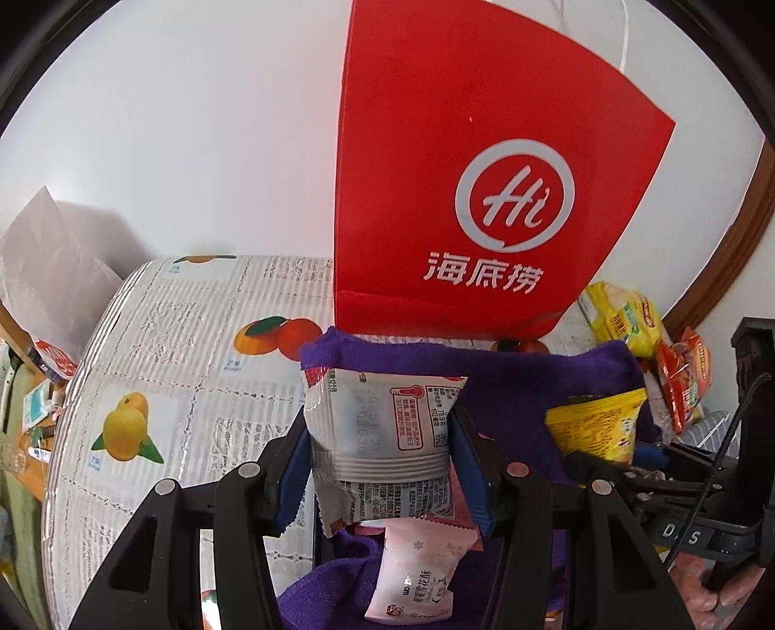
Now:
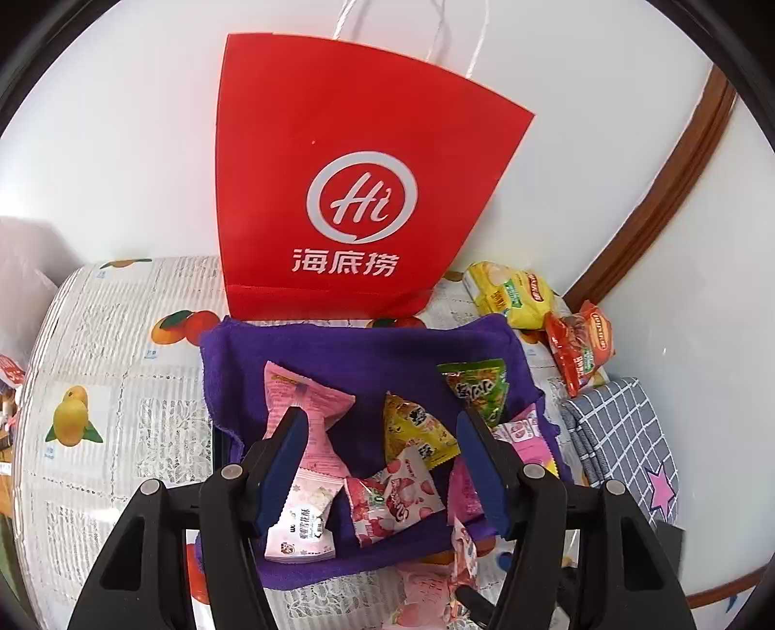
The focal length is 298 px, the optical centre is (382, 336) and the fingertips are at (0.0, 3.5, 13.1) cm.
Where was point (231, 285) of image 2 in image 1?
[343, 291]
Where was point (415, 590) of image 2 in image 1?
out of view
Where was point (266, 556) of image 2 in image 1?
[366, 616]
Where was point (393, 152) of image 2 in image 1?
[555, 146]
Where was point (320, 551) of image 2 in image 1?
[434, 614]
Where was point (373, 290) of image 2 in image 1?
[508, 308]
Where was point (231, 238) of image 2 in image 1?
[352, 234]
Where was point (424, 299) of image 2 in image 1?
[555, 321]
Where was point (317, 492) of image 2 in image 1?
[445, 551]
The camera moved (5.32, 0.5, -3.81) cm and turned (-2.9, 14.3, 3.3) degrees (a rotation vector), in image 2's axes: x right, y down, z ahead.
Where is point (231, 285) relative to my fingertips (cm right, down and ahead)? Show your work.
In image 1: (343, 291)
Lens distortion: too large to triangulate
Depth by eye ≈ 25.5 cm
Right of the camera ≈ -14.4 cm
Down from the camera ≈ -4.8 cm
Offset = (right, down, depth) - fingertips = (-14.4, -4.8, 25.5) - (0.0, 3.5, 13.1) = (-14.4, -8.3, 12.4) cm
Between the fingers? no
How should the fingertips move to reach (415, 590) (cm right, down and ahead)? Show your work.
In image 1: out of view, so can't triangulate
Depth by eye ≈ 16.5 cm
Right of the camera ≈ 2.5 cm
Down from the camera ≈ 19.5 cm
Offset = (right, down, depth) - fingertips = (2.5, 19.5, 16.5) - (0.0, 3.5, 13.1) = (2.5, 16.0, 3.4) cm
Between the fingers? no
